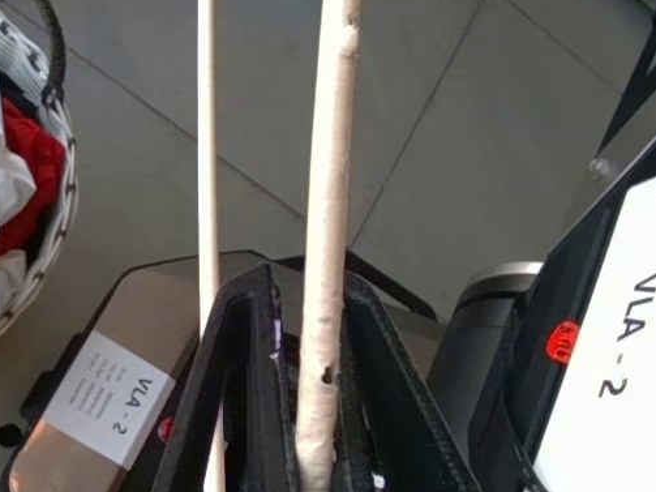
(1) How far away from the viewer does pixel (127,63) sit? Report lengths in centimetres. Return JSON.
Solution: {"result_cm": 118.8}
(2) For this image, determine the depth of pixel (481,153). Report lengths in centimetres. Return JSON.
Solution: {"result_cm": 144.6}
(3) For this image, is the camera closer to pixel (81,226) or not, when compared with pixel (377,225)? Return JSON.
Solution: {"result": true}
(4) which of pixel (17,128) and pixel (84,296) does the camera see from farther away
Return JSON.
Solution: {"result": "pixel (84,296)"}
(5) Please tell me the depth of pixel (527,31) as seen from the camera. Report lengths in centimetres. Return JSON.
Solution: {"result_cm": 157.4}
(6) How far apart, point to point, are pixel (527,31) and pixel (377,225)? Report lengths in centimetres. Return JSON.
Solution: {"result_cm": 50.9}
